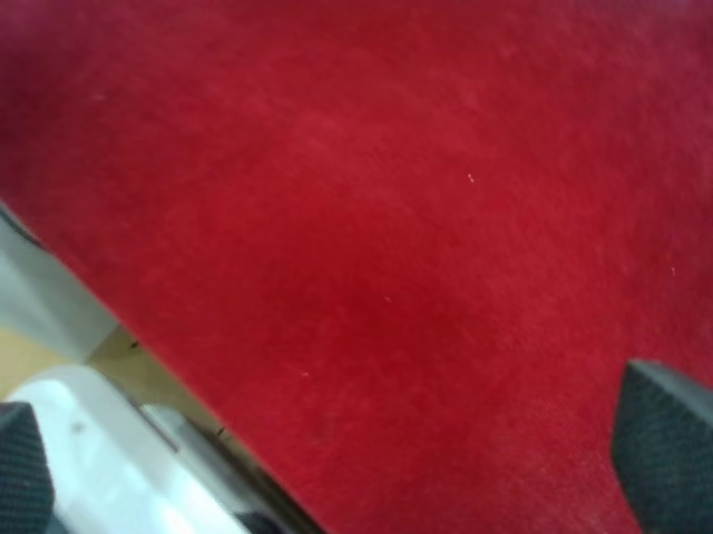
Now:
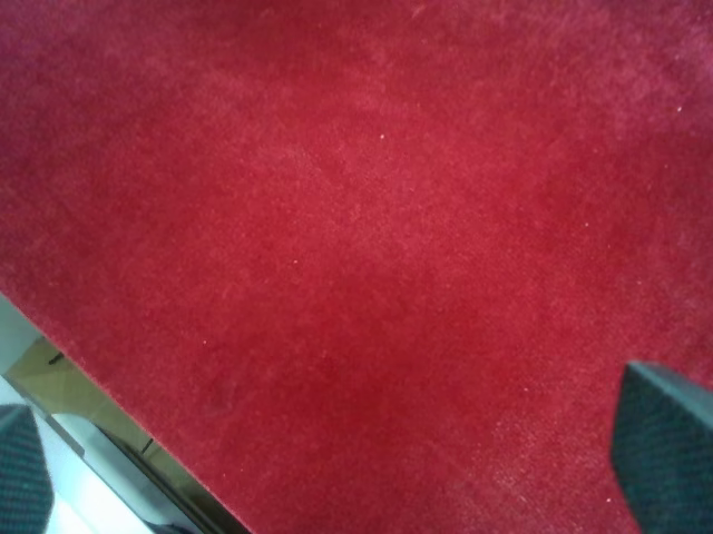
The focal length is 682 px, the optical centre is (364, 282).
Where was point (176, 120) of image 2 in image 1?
[275, 159]
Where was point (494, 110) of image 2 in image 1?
[581, 153]
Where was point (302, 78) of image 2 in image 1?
[393, 119]
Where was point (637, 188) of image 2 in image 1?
out of view
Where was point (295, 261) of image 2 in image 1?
[389, 299]
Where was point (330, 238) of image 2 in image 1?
[421, 277]
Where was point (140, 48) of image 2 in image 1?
[241, 88]
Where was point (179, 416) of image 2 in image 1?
[284, 443]
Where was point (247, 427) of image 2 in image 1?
[346, 456]
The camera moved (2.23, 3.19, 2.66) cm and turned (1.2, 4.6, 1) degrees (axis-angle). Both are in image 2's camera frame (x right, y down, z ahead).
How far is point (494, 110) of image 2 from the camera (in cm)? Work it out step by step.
In image 1: (581, 153)
Lens distortion: small
Without the rotation = (581, 153) rotated by (-1.2, -4.6, -1) degrees = (519, 167)
Parallax in y = 167 - 110 = 57 px
Pixels from centre = 167 - 282 = -115 px
Depth = (focal length * move down - pixels from centre * move ahead) / parallax = (682 * 3.19 - (-115) * 2.66) / 57 = (2175.58 - (-305.9)) / 57 = 2481.48 / 57 = 43.5 cm
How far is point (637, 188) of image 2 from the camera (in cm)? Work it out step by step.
In image 1: out of view, so can't triangulate
Depth ≈ 39.3 cm
